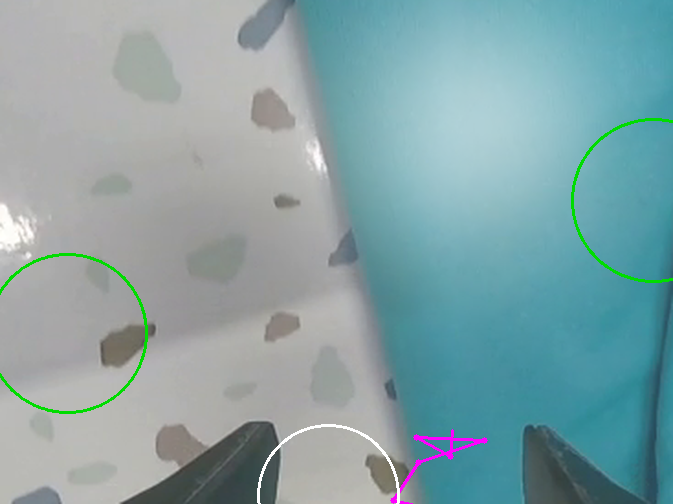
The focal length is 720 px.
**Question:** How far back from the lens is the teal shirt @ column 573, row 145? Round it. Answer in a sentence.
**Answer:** From where the picture was taken, the teal shirt @ column 573, row 145 is about 19 centimeters away.

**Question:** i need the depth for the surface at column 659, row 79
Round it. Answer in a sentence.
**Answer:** The camera depth at the surface at column 659, row 79 is 19 centimeters.

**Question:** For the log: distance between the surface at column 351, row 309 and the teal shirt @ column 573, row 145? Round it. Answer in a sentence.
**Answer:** Measured in 3D, the distance from the surface at column 351, row 309 to the teal shirt @ column 573, row 145 is 7 centimeters.

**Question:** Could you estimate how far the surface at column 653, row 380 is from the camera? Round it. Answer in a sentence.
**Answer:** The distance between the lens and the surface at column 653, row 380 is 23 centimeters.

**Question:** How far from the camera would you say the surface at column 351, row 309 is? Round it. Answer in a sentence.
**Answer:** The surface at column 351, row 309 is at a depth of 20 centimeters.

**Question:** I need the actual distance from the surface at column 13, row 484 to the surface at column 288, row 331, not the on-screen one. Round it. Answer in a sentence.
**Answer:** In the real scene, the surface at column 13, row 484 and the surface at column 288, row 331 are separated by 8 centimeters, point to point.

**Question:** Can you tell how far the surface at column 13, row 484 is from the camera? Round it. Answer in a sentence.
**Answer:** The range from the camera to the surface at column 13, row 484 is 19 centimeters.

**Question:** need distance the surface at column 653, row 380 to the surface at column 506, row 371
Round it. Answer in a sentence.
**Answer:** A string stretched from the surface at column 653, row 380 to the surface at column 506, row 371 would measure 6 centimeters.

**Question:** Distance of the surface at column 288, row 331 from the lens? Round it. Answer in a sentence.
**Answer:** Relative to the camera, the surface at column 288, row 331 sits at a depth of 19 centimeters.

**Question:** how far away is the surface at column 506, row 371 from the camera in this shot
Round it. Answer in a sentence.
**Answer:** In camera coordinates, the surface at column 506, row 371 has a depth of 21 centimeters.

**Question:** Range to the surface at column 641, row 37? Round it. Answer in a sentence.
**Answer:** The surface at column 641, row 37 sits 18 centimeters from the camera.

